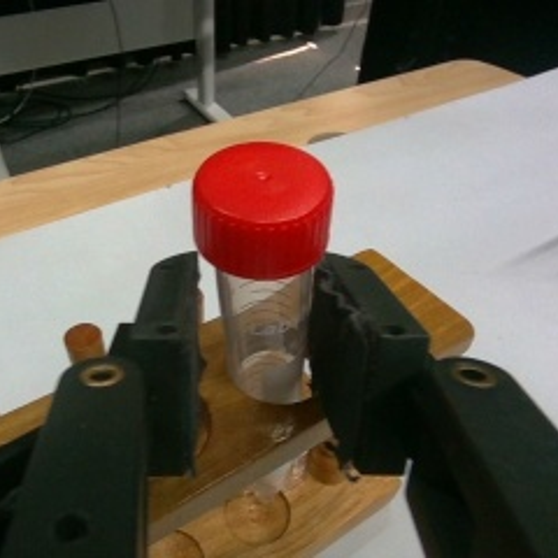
By my estimate, the red cap near (261, 184) is 7 centimetres from the camera.
The estimated width of the red cap near (261, 184) is 2 centimetres.
